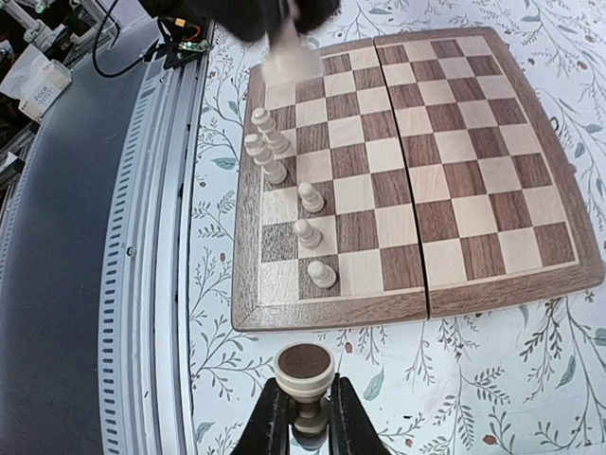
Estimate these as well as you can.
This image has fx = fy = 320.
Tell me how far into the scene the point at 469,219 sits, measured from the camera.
The depth is 8.3in.
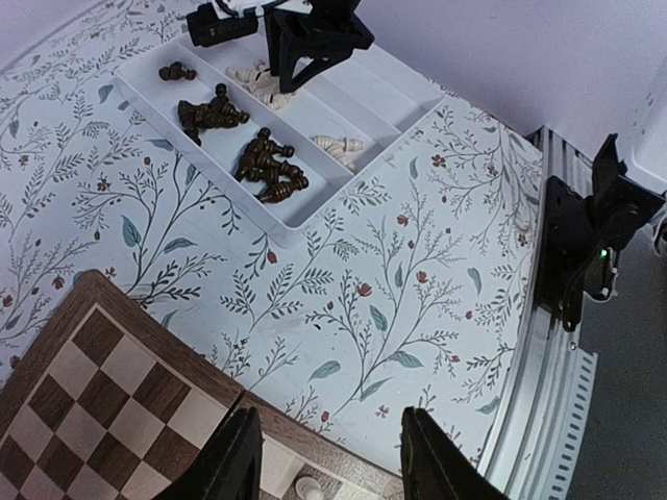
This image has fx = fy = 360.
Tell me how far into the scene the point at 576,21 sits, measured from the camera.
The depth is 12.9in.
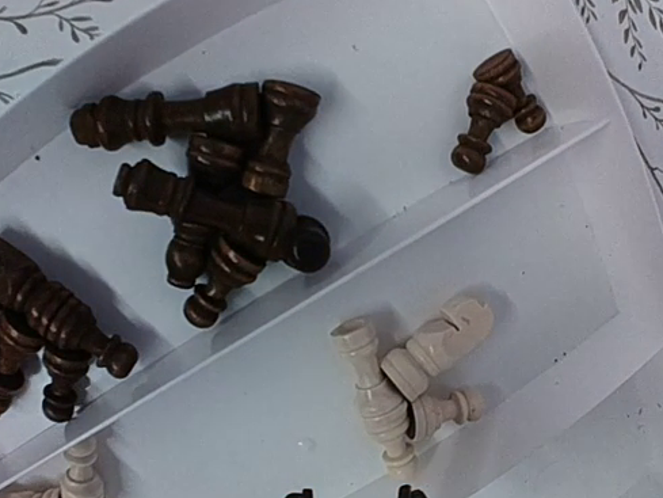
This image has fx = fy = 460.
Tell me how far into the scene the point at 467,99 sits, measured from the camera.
The depth is 5.5in.
